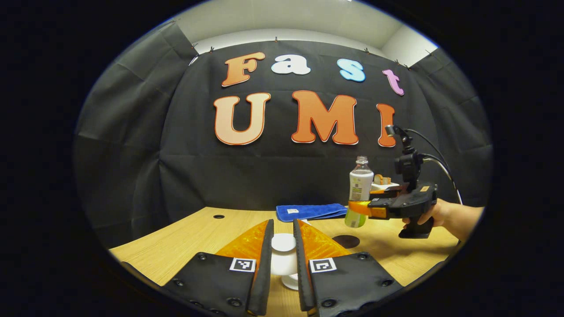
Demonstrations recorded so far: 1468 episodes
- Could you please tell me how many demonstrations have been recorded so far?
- 1468 episodes
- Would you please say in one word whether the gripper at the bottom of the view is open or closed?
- Open
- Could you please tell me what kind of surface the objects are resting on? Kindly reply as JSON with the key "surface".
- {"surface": "light wooden table"}
- Would you say the wooden table at [189, 237] is behind the spot at [283, 253], depth-wise, from the camera's view? (Y/N)
- Y
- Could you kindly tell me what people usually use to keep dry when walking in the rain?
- An umbrella or raincoat
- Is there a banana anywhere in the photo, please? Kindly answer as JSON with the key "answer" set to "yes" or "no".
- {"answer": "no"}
